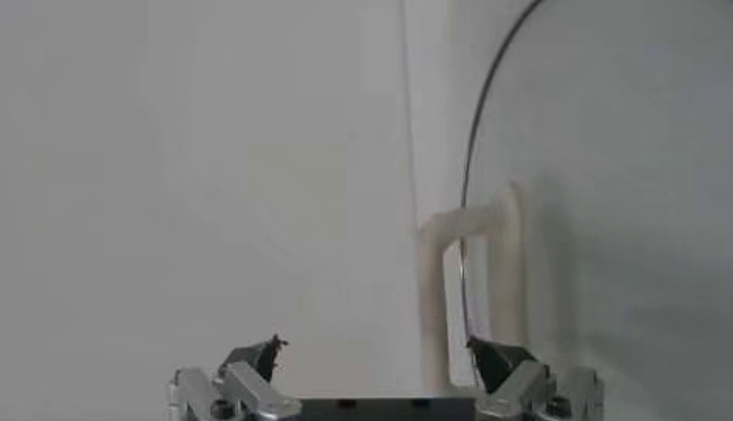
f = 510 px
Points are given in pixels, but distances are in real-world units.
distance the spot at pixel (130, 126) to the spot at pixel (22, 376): 10.3 inches.
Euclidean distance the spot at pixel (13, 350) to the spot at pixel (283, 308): 10.3 inches.
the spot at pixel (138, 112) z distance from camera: 19.5 inches.
